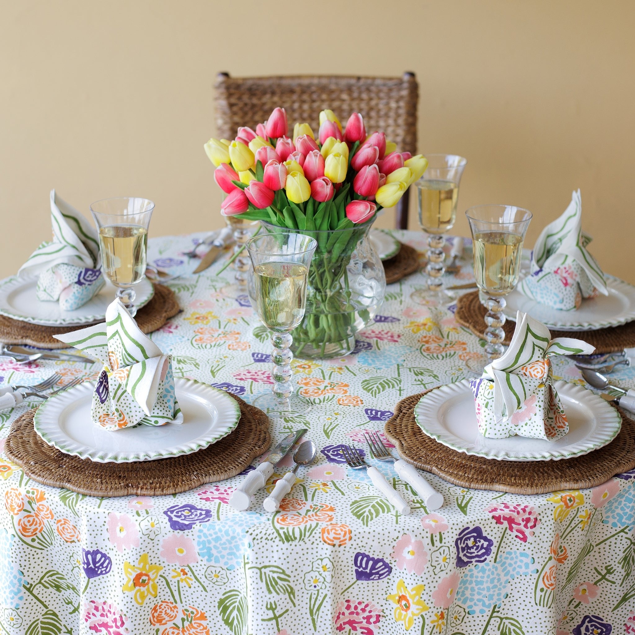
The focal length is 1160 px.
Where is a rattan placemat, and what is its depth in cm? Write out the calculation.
Position in the image: (139, 471)
Edge pixels: (10, 459), (265, 450)
Size in pixels = √((265 - 10)² + (459 - 450)²) = 255 px
True size ≈ 34.9 cm
Depth = focal length × true size / size in pixels = 1160 × 34.9 / 255 = 158.8 cm
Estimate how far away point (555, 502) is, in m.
1.526
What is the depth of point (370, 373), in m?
1.903
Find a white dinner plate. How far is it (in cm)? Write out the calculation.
Position in the image: (466, 436)
Edge pixels: (416, 421), (618, 428)
Size in pixels = √((618 - 416)² + (428 - 421)²) = 202 px
True size ≈ 29.0 cm
Depth = focal length × true size / size in pixels = 1160 × 29.0 / 202 = 166.5 cm
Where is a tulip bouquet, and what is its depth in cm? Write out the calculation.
Position in the image: (315, 205)
Edge pixels: (281, 108), (352, 346)
Size in pixels = √((352 - 281)² + (346 - 108)²) = 248 px
True size ≈ 40.5 cm
Depth = focal length × true size / size in pixels = 1160 × 40.5 / 248 = 189.4 cm
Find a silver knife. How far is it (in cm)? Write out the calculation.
Position in the image: (263, 472)
Edge pixels: (232, 507), (303, 428)
Size in pixels = √((303 - 232)² + (507 - 428)²) = 106 px
True size ≈ 14.1 cm
Depth = focal length × true size / size in pixels = 1160 × 14.1 / 106 = 154.3 cm
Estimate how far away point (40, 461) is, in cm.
158.8
